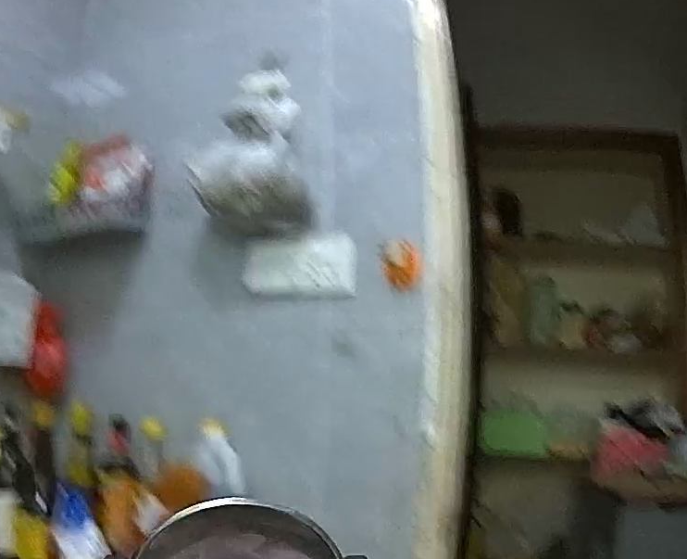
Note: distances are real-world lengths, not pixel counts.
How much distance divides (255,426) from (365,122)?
524 mm

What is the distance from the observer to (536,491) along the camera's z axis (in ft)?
6.19

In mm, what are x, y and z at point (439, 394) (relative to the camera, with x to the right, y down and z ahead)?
(141, 160, 809)

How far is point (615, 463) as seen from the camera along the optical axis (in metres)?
1.60

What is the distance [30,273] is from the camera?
3.260 ft

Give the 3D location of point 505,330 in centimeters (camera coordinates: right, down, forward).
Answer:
(59.3, 16.2, 203.2)

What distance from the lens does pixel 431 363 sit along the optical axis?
2.682ft

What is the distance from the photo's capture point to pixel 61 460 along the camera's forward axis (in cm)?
87.7

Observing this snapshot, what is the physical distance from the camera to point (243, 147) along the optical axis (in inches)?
34.67

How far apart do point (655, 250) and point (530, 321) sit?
57.0 cm

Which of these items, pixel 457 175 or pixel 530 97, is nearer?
pixel 457 175

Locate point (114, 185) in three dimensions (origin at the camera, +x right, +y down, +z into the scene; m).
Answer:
(-0.384, -0.176, 0.927)

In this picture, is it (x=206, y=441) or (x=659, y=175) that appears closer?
(x=206, y=441)

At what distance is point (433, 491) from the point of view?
0.78 metres

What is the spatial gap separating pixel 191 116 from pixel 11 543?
819mm

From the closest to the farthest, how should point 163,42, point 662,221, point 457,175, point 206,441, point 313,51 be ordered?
1. point 206,441
2. point 457,175
3. point 313,51
4. point 163,42
5. point 662,221

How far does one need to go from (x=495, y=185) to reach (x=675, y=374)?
0.97 metres

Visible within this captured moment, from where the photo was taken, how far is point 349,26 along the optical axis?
966mm

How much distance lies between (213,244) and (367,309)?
0.29m

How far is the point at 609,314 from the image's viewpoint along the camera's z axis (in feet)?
6.43

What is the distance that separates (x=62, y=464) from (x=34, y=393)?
158mm

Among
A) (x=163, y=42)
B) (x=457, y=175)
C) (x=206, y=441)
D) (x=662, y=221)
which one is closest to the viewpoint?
(x=206, y=441)

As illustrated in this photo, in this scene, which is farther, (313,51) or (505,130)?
(505,130)
